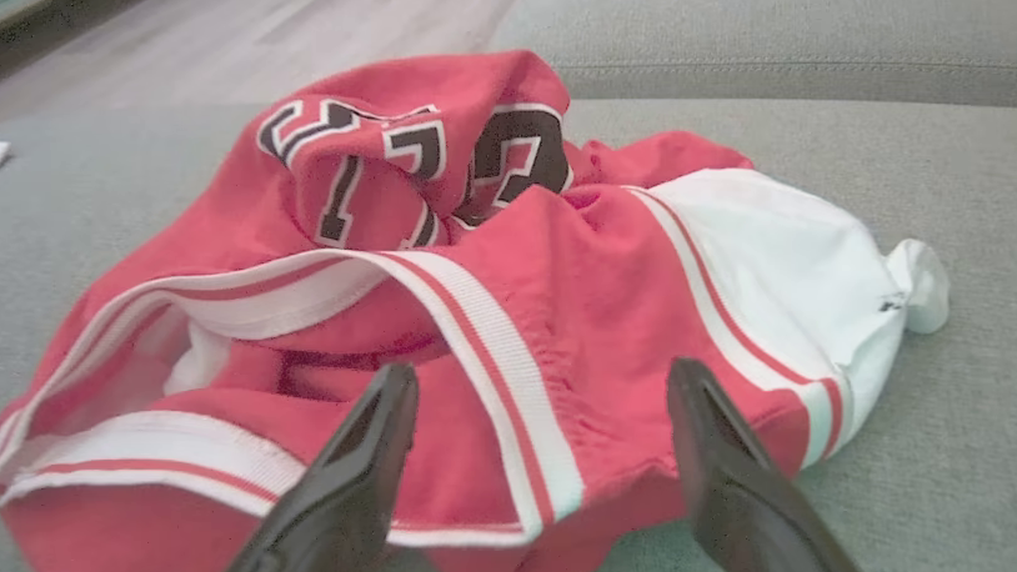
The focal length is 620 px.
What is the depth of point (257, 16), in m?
1.845
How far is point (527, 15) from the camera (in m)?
0.577
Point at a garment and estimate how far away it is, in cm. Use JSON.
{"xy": [506, 307], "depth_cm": 15.5}
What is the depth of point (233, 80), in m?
1.500
